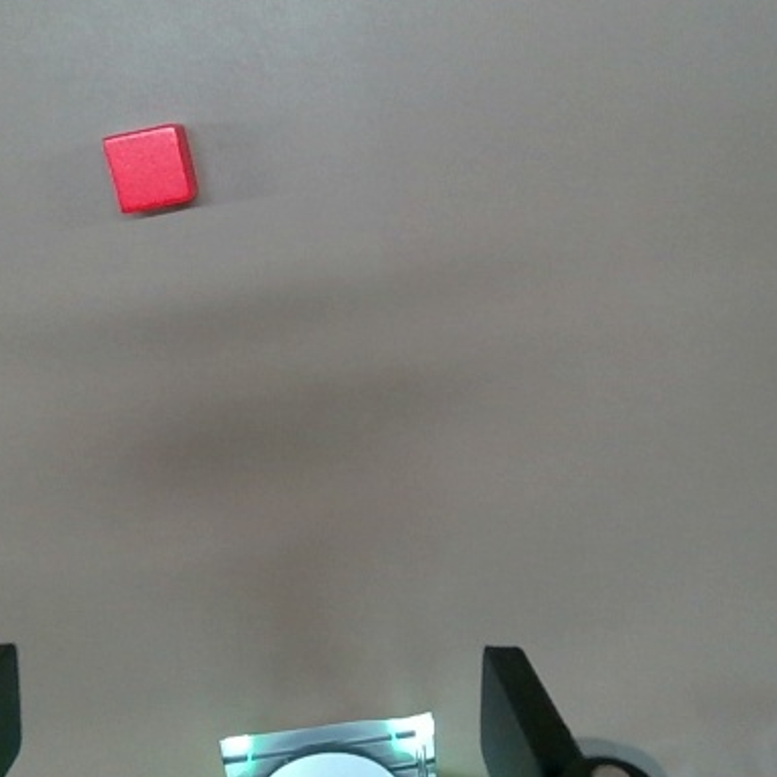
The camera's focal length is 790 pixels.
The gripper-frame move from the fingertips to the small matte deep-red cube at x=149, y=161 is 0.090 metres left, 0.165 metres up and 0.361 metres forward.
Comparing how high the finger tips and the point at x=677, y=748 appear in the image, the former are higher.
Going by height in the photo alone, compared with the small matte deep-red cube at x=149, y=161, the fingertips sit lower.
